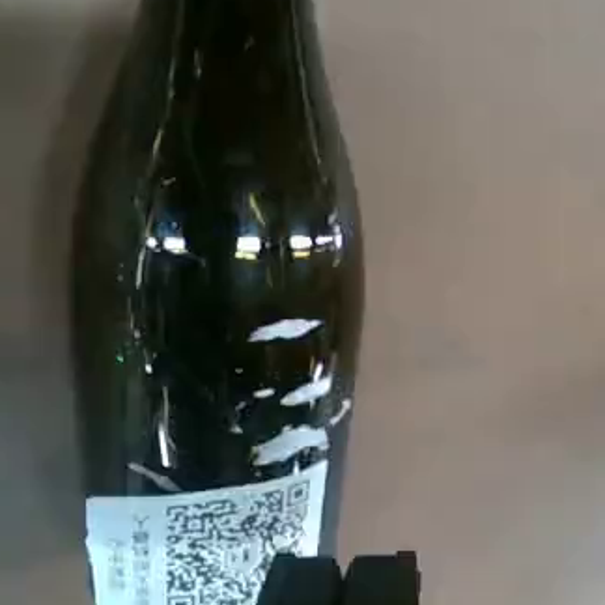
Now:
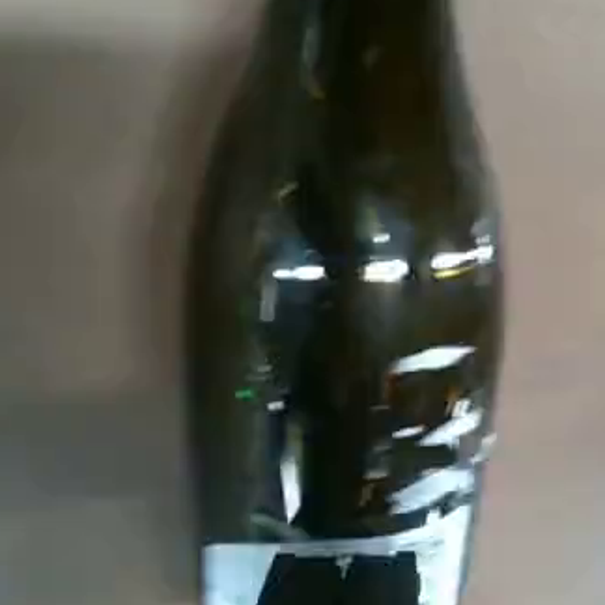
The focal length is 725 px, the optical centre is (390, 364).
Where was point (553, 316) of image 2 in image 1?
[447, 305]
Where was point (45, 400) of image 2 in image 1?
out of view
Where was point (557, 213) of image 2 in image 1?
[446, 208]
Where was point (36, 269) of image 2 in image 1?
out of view
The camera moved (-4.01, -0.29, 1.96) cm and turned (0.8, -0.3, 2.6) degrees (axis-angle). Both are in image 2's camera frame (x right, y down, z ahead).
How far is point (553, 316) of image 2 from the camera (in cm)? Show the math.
Same point in image 1: (447, 305)
Lens distortion: small
Without the rotation = (447, 305) rotated by (-0.8, 0.3, -2.6) degrees = (448, 313)
Disparity in x = 448 - 553 = -105 px
Pixels from centre = 448 - 390 = 58 px
Depth = (focal length * move right - pixels from centre * move ahead) / disparity = (725 * (-4.01) - 58 * 1.96) / (-105) = (-2907.25 - 113.68) / (-105) = -3020.93 / (-105) = 28.8 cm
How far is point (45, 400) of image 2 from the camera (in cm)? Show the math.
Same point in image 1: out of view, so can't triangulate
Estimated depth ≈ 21.1 cm
